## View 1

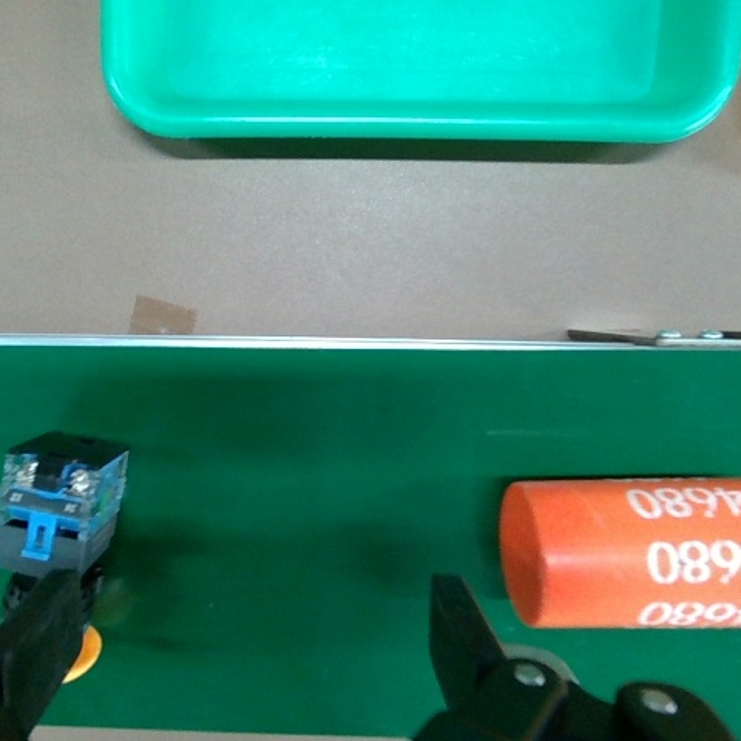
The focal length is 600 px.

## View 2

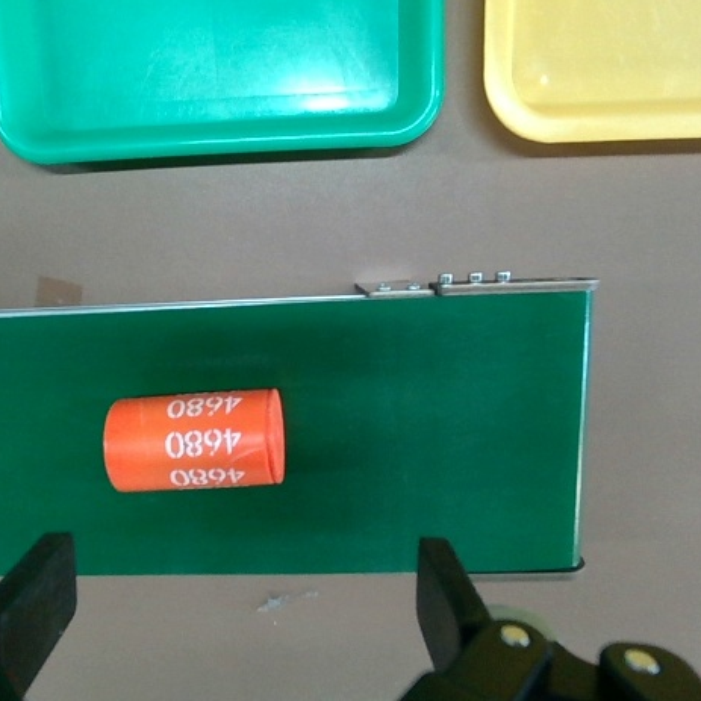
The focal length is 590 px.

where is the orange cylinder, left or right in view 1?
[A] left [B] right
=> [B]
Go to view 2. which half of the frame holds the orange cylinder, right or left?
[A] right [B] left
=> [B]
